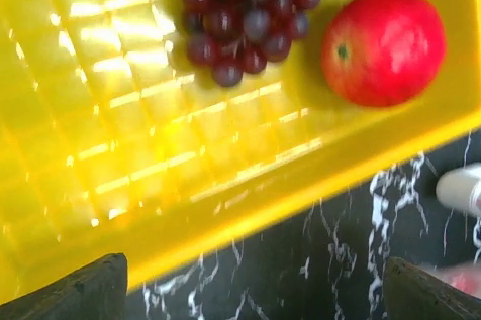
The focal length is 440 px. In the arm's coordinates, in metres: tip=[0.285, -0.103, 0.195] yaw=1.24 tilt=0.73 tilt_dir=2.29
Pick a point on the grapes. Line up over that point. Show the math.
Grapes: at (244, 11)
Going straight down, the gripper lands at: (153, 180)
Error right in the image ≈ 0.050 m
Error up in the image ≈ 0.105 m
Image right, in the arm's axes = (cos(yaw), sin(yaw)) = (cos(1.24), sin(1.24)) = (0.325, 0.946)
Image up, in the arm's axes = (-sin(yaw), cos(yaw)) = (-0.946, 0.325)
Move = error right × image right + error up × image up = 0.050 × (0.325, 0.946) + 0.105 × (-0.946, 0.325) = (-0.083, 0.081) m
Goal = tip + move = (0.285, -0.103) + (-0.083, 0.081) = (0.202, -0.022) m
Length of the move = √((-0.083)² + 0.081²) = 0.116 m
Lined up already (within 0.02 m)? 0.116 ≥ 0.02, so no
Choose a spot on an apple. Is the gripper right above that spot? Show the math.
Apple: at (383, 47)
Going straight down, the gripper lands at: (153, 180)
Error right in the image ≈ 0.129 m
Error up in the image ≈ 0.086 m
Image right, in the arm's axes = (cos(yaw), sin(yaw)) = (cos(1.24), sin(1.24)) = (0.325, 0.946)
Image up, in the arm's axes = (-sin(yaw), cos(yaw)) = (-0.946, 0.325)
Move = error right × image right + error up × image up = 0.129 × (0.325, 0.946) + 0.086 × (-0.946, 0.325) = (-0.039, 0.150) m
Goal = tip + move = (0.285, -0.103) + (-0.039, 0.150) = (0.246, 0.047) m
Length of the move = √((-0.039)² + 0.150²) = 0.155 m
Lined up (within 0.02 m)? 0.155 ≥ 0.02, so no
